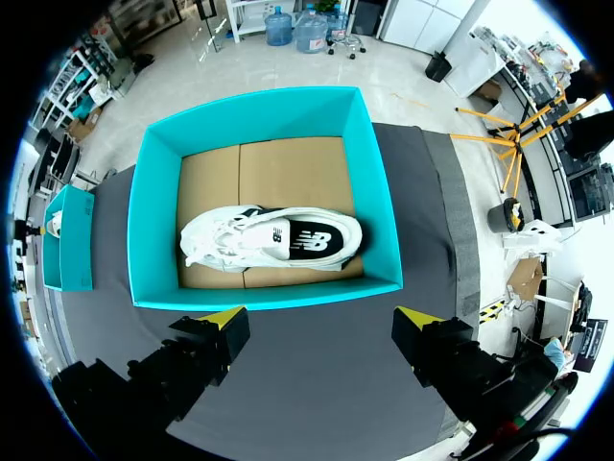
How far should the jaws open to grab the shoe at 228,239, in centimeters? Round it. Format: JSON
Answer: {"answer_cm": 7}
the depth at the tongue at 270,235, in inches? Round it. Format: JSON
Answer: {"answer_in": 10}
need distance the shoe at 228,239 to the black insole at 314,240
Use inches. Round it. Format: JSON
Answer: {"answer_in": 5}
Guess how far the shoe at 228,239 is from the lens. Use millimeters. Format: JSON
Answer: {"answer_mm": 255}
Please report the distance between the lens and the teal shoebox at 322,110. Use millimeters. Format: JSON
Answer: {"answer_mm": 295}
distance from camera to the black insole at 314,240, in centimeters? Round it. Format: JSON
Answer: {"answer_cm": 30}
